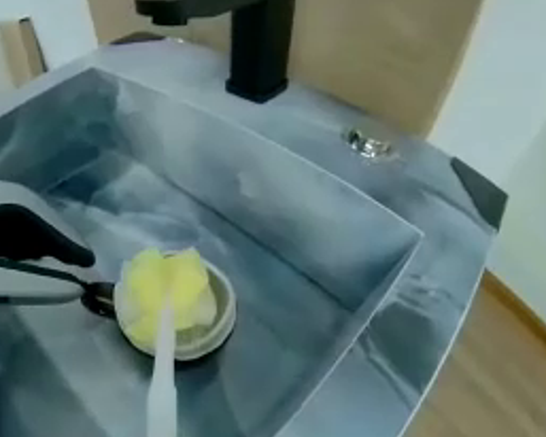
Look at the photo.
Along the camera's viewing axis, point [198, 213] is 39.0 cm out.
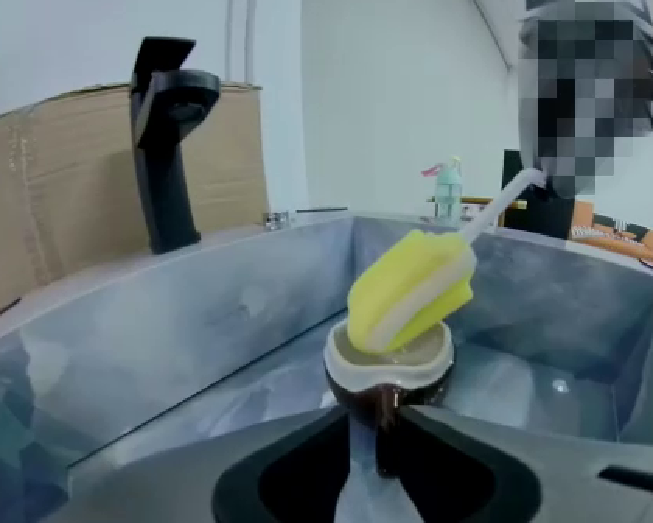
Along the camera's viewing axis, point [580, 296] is 12.8 cm out.
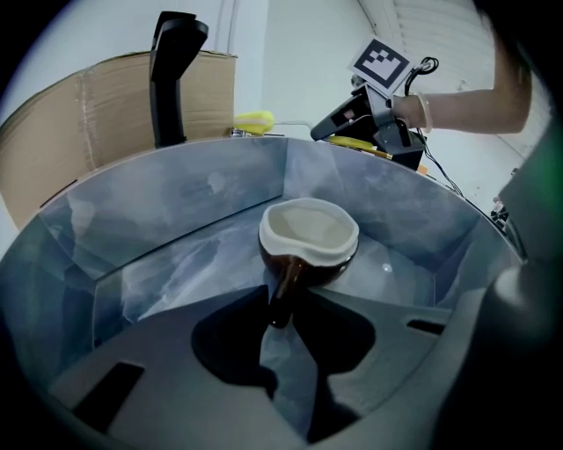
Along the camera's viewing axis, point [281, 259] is 10.5 cm out.
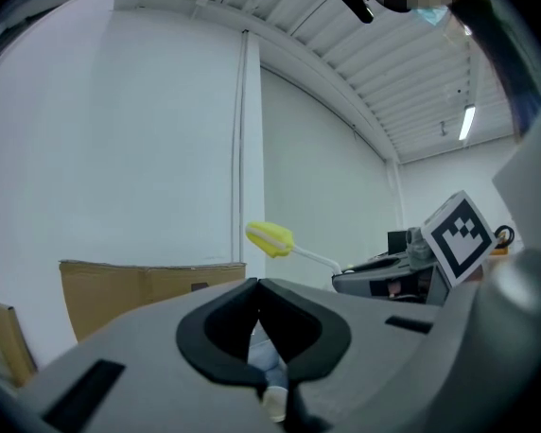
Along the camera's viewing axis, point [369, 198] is 187.5 cm out.
